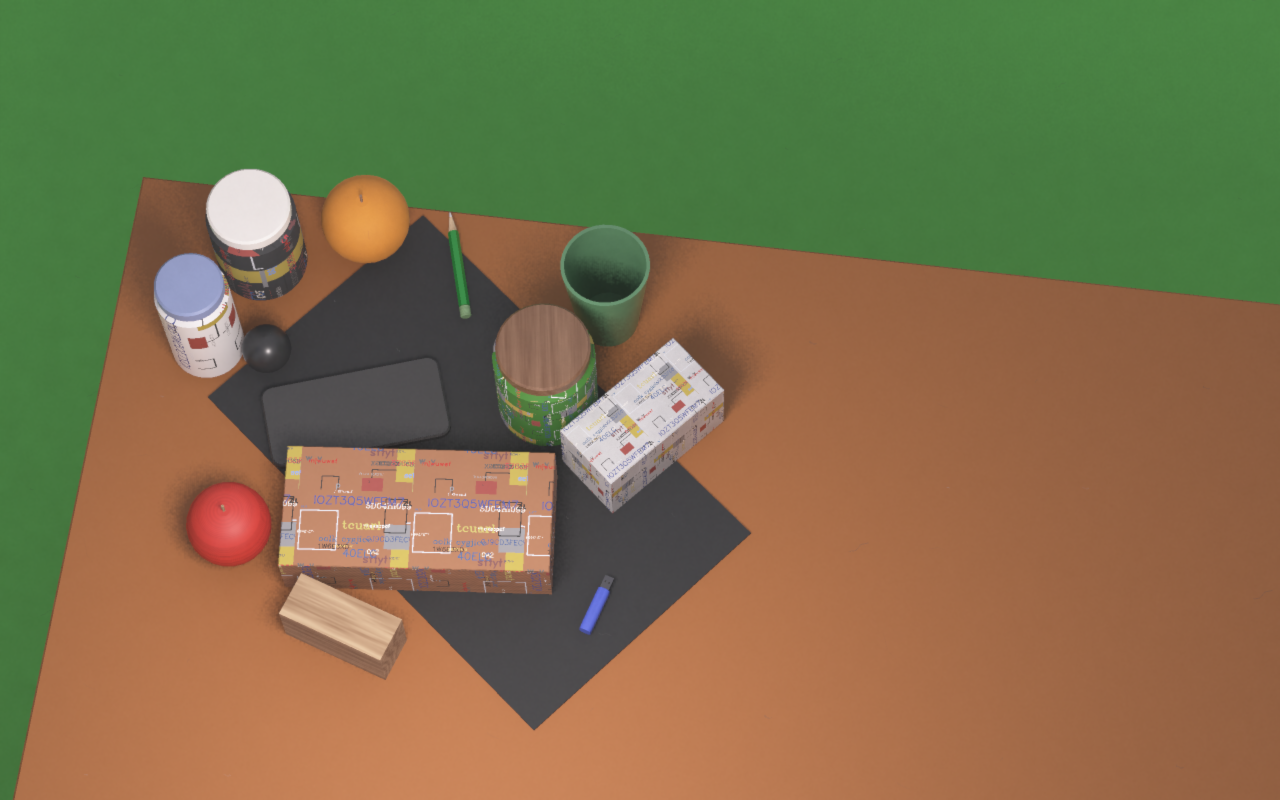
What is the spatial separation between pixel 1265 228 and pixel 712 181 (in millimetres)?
607

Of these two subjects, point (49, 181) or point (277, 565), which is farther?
point (49, 181)

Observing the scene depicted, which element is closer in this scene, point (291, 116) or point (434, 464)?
point (434, 464)

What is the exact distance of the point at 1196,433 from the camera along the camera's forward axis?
2.847 metres

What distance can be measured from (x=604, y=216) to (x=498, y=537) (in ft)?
3.027

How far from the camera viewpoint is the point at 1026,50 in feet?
12.113

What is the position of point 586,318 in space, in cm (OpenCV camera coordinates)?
(-4.6, -7.0, 282.5)

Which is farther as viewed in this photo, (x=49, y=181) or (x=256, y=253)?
(x=49, y=181)

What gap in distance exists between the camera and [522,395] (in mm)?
2753

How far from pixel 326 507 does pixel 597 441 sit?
0.769ft

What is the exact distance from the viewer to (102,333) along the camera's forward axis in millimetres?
3574

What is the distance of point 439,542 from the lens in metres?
2.756

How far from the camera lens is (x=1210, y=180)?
362.7 cm

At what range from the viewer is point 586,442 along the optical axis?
2772mm

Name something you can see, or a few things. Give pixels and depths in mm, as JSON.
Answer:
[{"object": "pencil", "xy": [458, 270], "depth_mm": 2904}, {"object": "jar", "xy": [256, 234], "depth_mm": 2803}]

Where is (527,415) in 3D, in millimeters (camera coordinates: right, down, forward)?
(-95, 13, 2784)

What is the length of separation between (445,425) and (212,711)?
317 mm

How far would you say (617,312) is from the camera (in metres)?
2.799
